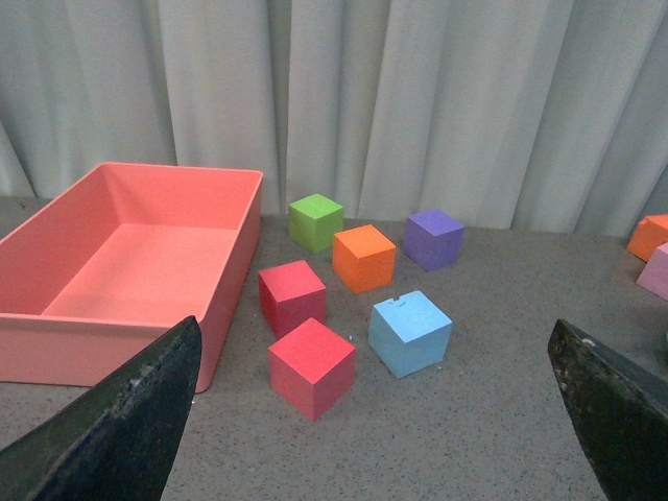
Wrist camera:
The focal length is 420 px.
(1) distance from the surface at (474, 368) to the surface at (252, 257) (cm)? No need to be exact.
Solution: ~33 cm
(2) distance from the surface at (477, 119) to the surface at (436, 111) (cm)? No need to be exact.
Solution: ~6 cm
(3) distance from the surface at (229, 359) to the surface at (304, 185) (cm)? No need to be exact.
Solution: ~33 cm
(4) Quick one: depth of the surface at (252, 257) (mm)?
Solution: ~595 mm
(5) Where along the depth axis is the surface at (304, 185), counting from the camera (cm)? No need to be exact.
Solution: ~68 cm
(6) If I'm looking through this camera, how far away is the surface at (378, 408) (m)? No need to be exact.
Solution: ~0.41 m
